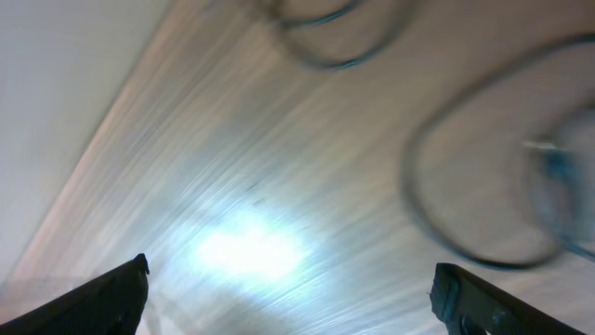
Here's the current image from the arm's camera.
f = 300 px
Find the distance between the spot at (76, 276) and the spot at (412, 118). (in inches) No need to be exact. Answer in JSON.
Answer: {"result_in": 27}
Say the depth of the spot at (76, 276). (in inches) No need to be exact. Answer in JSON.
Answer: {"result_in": 23}
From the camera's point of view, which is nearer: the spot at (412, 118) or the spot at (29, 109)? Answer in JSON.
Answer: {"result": "spot at (412, 118)"}
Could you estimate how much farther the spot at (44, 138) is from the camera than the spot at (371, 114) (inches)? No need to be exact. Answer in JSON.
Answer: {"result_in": 7}
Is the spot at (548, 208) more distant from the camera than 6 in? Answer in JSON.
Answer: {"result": true}
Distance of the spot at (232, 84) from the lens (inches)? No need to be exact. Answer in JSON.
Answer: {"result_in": 15}
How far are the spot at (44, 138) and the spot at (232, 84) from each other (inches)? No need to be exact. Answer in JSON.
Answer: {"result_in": 14}
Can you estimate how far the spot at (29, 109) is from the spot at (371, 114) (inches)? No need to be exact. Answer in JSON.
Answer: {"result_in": 19}
